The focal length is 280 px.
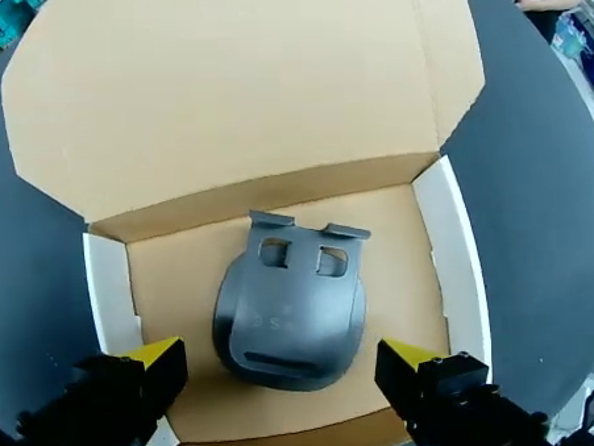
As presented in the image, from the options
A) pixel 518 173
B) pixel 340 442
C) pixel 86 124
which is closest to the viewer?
pixel 86 124

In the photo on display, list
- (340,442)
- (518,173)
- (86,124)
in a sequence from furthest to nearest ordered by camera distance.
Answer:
1. (518,173)
2. (340,442)
3. (86,124)

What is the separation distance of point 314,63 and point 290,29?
0.060 feet

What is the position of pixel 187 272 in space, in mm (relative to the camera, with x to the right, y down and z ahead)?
(-60, 27, 144)

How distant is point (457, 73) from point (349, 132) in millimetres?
72

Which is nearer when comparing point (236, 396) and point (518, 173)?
point (236, 396)

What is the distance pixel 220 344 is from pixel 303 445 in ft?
0.246

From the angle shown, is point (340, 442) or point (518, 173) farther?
point (518, 173)

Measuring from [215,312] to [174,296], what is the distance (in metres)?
0.026

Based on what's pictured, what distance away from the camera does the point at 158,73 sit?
91 millimetres

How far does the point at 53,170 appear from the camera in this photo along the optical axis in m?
0.094

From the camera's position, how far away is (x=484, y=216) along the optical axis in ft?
0.543

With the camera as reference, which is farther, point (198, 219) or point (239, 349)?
point (198, 219)

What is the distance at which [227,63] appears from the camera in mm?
96

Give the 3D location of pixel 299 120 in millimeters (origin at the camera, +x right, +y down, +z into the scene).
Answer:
(1, -43, 111)

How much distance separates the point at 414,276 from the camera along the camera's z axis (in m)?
0.152

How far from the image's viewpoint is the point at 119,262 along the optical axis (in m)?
0.134

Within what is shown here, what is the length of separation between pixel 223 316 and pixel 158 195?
0.227 feet

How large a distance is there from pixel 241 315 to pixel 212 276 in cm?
3.2

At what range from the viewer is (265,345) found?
122 millimetres

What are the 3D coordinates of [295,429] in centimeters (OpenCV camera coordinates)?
(0.1, 11.9, 12.9)

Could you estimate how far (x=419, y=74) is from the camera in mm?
110

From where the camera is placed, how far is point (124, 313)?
0.126 meters
